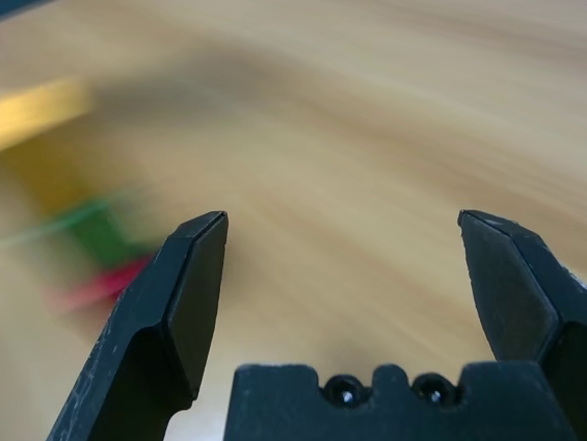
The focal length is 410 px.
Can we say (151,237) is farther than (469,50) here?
No

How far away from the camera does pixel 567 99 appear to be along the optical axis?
283 mm

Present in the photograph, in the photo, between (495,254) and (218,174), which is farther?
(218,174)

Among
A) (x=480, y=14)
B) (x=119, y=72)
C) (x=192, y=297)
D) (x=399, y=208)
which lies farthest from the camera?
(x=119, y=72)

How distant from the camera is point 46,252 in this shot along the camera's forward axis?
273mm

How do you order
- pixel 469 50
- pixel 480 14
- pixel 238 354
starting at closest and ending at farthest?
1. pixel 238 354
2. pixel 469 50
3. pixel 480 14

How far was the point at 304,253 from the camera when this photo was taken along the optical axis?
23.6cm

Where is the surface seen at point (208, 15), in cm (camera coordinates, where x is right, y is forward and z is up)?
(-10.6, 50.1, 25.6)

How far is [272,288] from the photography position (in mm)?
224

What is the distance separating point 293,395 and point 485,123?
277 millimetres

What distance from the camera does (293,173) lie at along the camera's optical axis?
0.283m

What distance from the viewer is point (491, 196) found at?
0.239 meters

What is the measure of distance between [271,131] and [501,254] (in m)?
0.245

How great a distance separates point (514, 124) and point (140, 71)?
0.361 m

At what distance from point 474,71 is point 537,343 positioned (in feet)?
0.992

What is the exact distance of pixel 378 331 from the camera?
7.77 inches

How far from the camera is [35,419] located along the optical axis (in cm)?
19.8

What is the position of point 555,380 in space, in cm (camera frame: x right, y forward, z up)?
(5.2, 8.0, -3.2)

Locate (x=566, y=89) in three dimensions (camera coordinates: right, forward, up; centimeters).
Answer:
(20.1, 29.0, 9.6)

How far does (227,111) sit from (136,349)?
299 mm

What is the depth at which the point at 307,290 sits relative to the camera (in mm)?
219

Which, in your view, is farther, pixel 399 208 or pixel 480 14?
pixel 480 14

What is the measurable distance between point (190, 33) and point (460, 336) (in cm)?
44.0
